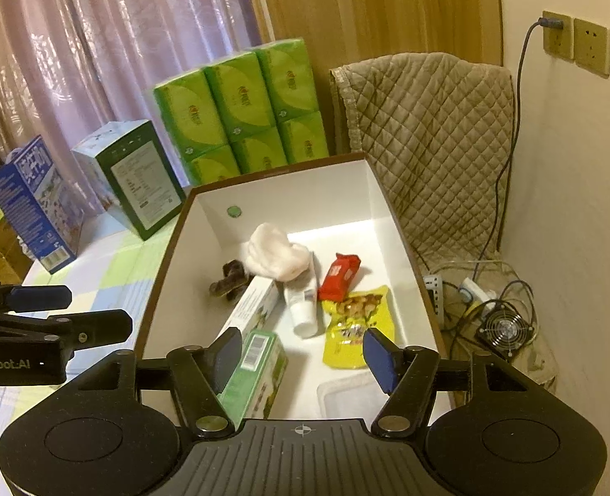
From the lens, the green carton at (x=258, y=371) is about 26.5 cm away.
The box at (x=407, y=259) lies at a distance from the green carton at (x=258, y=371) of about 16.7 cm.
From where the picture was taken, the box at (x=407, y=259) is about 26.2 cm away.
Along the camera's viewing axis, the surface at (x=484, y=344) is 57.7 cm out.
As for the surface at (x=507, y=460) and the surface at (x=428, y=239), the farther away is the surface at (x=428, y=239).
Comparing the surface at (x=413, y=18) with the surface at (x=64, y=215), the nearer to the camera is the surface at (x=413, y=18).
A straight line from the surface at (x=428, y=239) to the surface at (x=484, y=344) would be 29.9 cm long.
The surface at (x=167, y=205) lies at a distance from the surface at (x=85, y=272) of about 23.3 cm.
